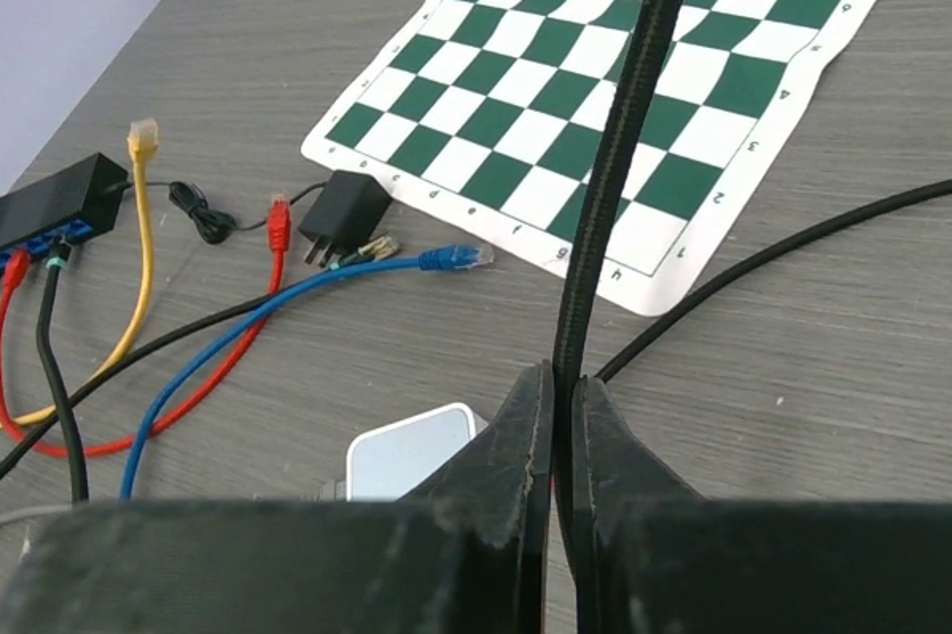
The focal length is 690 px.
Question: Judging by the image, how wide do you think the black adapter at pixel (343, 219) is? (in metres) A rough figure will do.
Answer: It's about 0.04 meters across.

